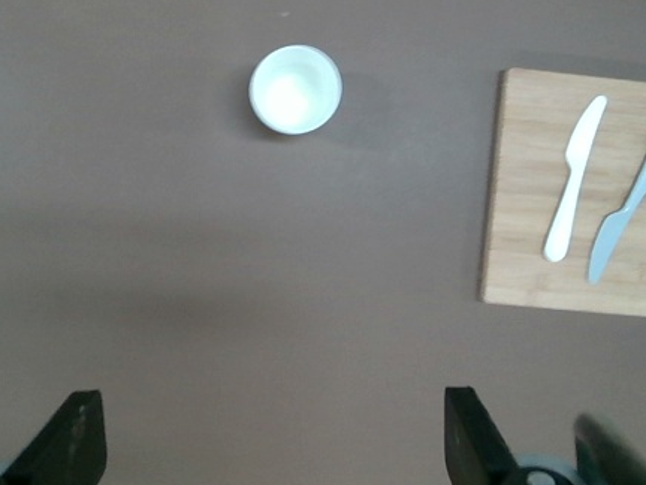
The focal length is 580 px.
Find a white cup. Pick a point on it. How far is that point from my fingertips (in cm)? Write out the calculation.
Where the fingertips would meet: at (273, 397), depth ≈ 16.4 cm
White cup: at (296, 83), depth ≈ 56.5 cm
Ahead = object depth - fingertip depth = 56.5 - 16.4 = 40.1 cm
Right of the fingertips ≈ -0.4 cm
Down from the fingertips ≈ -16.0 cm
Straight-line distance = sqrt(ahead^2 + right^2 + down^2) = sqrt(40.1^2 + (-0.4)^2 + (-16.0)^2) = 43.2 cm
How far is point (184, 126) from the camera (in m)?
0.58
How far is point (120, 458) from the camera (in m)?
0.58
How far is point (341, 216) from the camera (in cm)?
58.9
